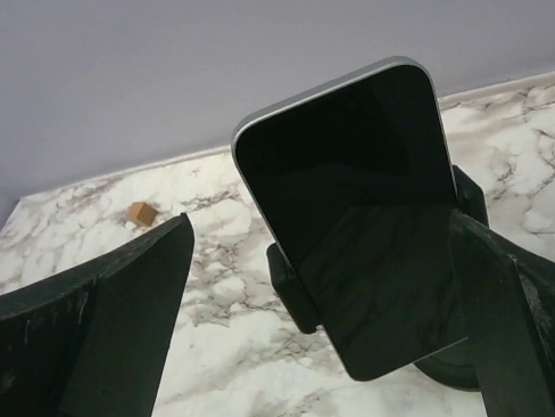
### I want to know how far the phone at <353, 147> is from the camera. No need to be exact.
About 6 in

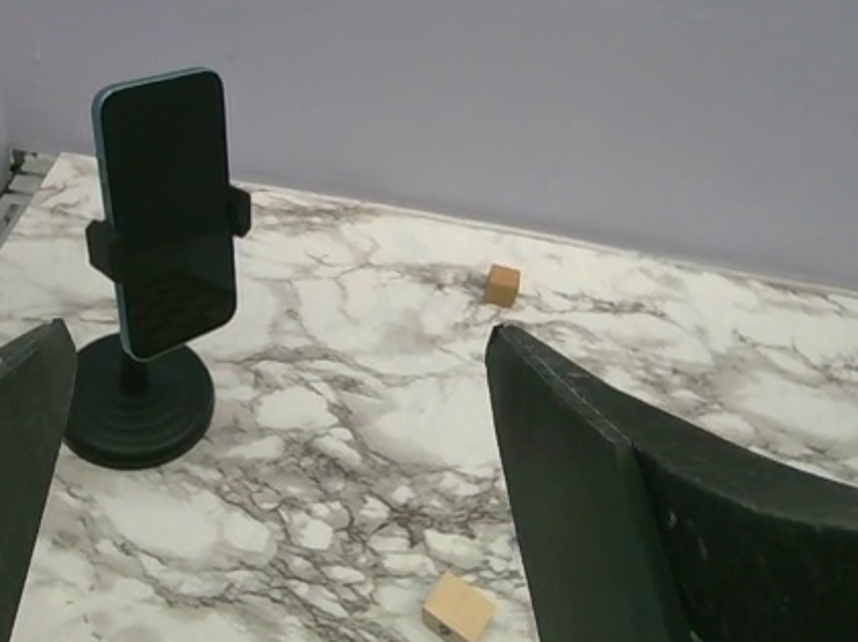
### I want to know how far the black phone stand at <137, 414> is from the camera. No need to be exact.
About 21 in

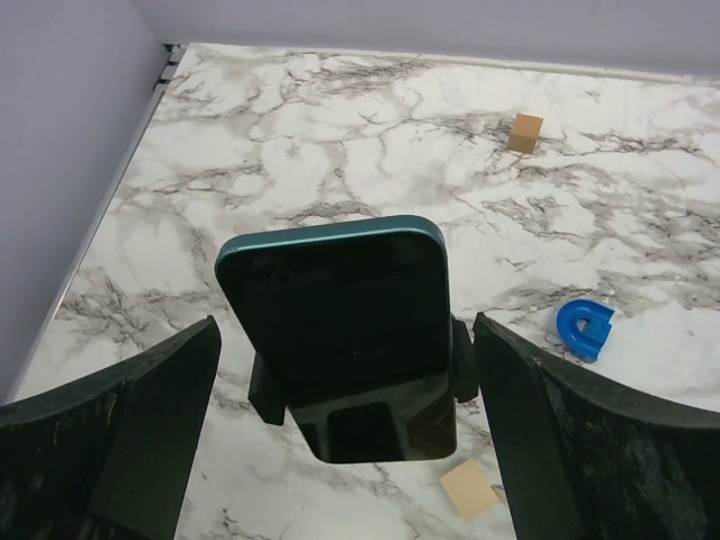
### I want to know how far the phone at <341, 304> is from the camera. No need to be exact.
About 5 in

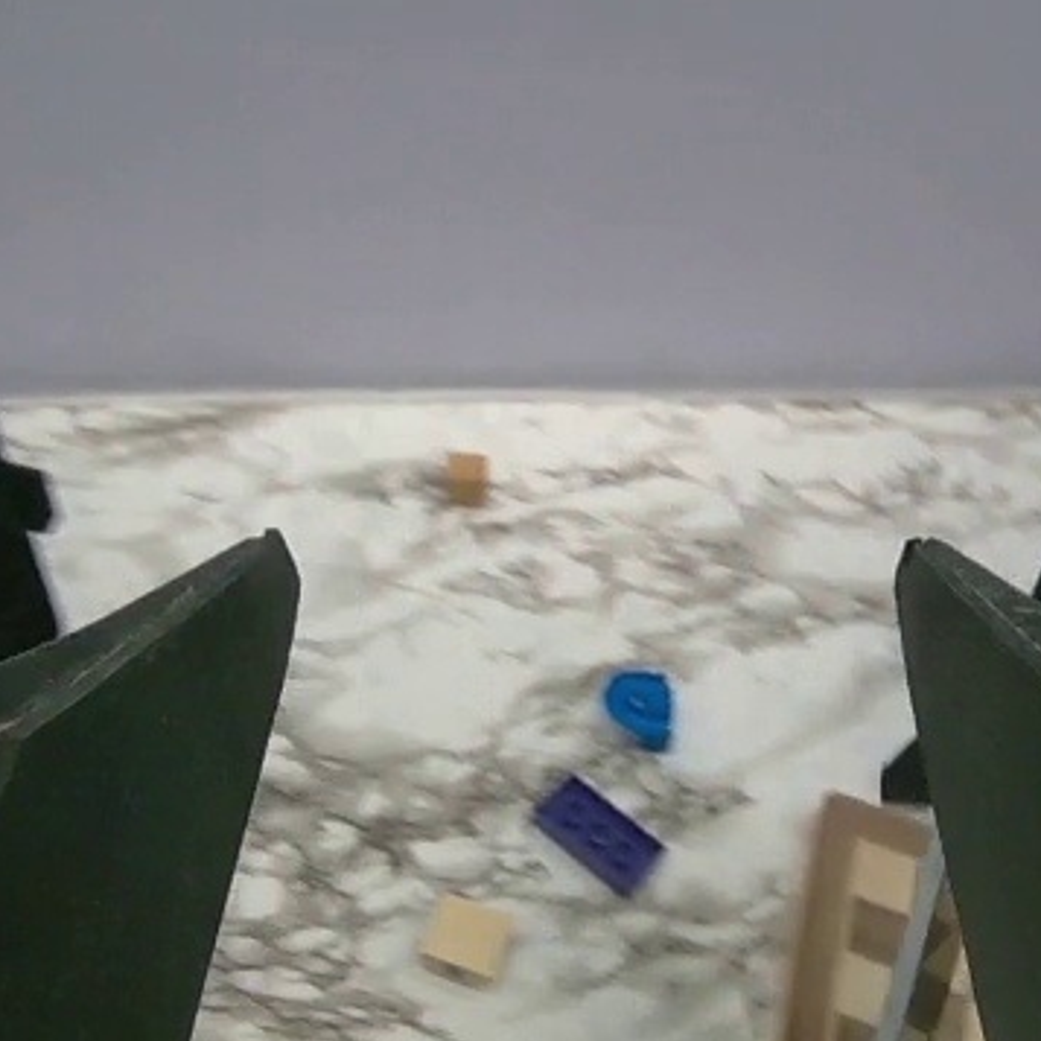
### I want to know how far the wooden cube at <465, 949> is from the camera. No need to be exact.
About 20 in

